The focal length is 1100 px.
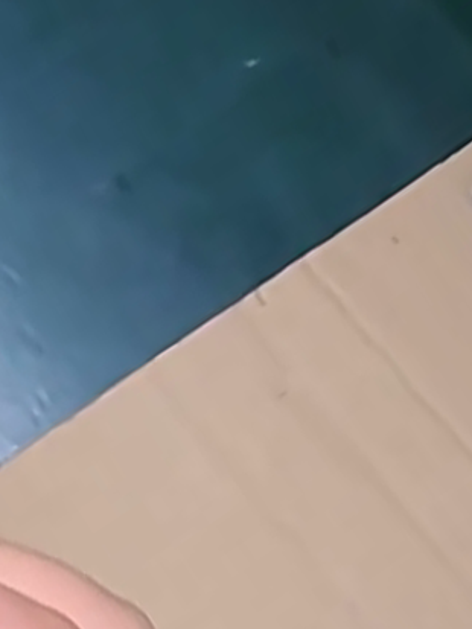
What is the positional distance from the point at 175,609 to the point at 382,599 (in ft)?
0.19

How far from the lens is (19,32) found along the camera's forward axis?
0.42 metres

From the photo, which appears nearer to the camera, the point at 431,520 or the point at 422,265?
the point at 431,520

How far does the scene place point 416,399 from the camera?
0.32 m

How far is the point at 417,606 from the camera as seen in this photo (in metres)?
0.29

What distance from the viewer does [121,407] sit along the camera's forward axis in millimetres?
315

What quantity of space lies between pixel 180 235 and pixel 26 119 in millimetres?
71

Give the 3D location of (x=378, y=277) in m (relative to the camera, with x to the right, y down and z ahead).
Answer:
(0.044, -0.011, 0.340)

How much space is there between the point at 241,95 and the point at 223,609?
0.21 meters

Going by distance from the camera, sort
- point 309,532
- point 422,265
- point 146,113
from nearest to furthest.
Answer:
point 309,532 < point 422,265 < point 146,113

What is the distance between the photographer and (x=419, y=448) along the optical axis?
315 millimetres

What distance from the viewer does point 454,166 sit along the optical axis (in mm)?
354

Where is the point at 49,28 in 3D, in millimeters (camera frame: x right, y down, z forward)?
(-69, -106, 426)

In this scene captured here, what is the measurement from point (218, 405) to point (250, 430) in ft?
0.04

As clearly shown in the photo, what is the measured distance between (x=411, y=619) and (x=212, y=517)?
0.202 feet

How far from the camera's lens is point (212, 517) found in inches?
11.88

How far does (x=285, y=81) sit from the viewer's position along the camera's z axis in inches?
16.66

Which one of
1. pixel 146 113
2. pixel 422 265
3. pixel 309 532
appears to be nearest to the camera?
pixel 309 532

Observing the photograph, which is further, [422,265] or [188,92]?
[188,92]

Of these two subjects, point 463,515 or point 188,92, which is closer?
point 463,515

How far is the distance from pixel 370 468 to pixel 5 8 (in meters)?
0.23

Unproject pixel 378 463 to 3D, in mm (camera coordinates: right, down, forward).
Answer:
(41, 43, 312)

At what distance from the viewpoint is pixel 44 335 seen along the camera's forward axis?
1.264 ft
